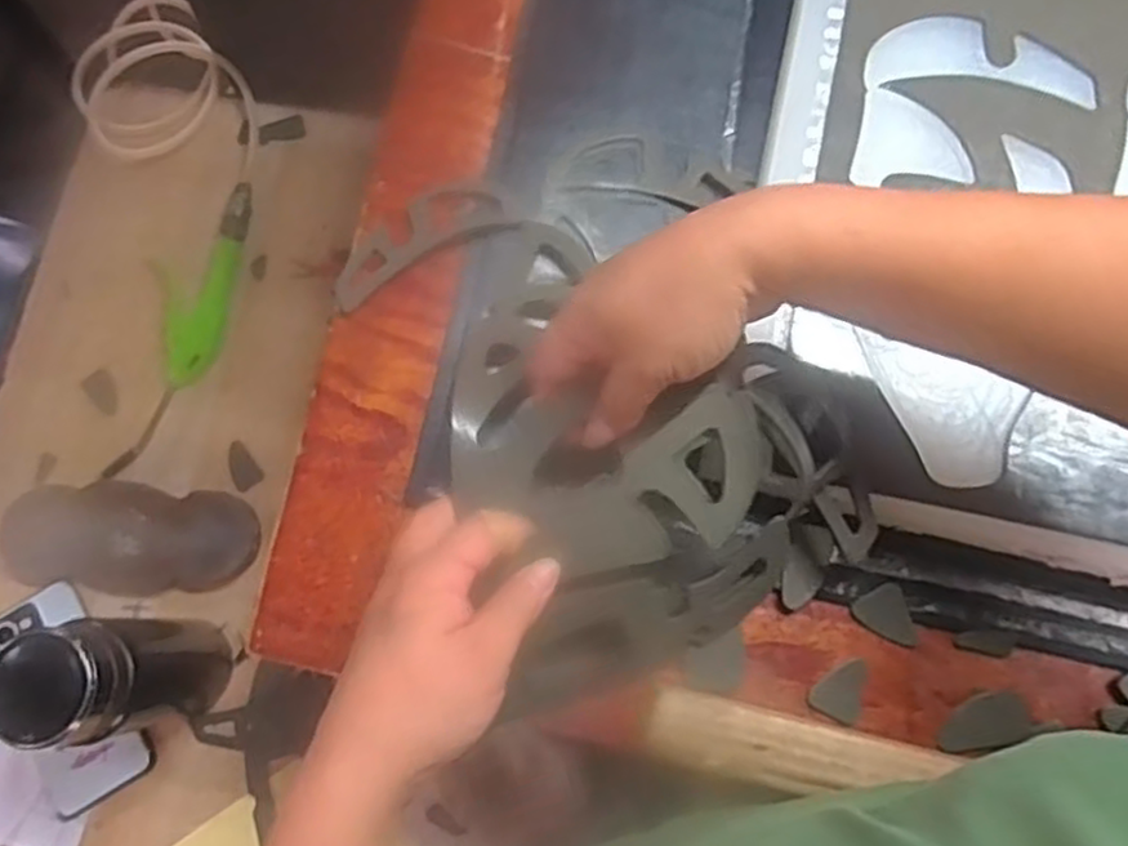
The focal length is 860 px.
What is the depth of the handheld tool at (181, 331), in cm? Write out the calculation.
Edges: (249, 184), (102, 478)
Actual span across the line of sight: about 28.1 cm
Span in the image = sqrt((249 - 102)^2 + (478 - 184)^2) = 329 px
Distance = focal length * actual span / span in the image = 860 * 28.1 / 329 = 73.5 cm
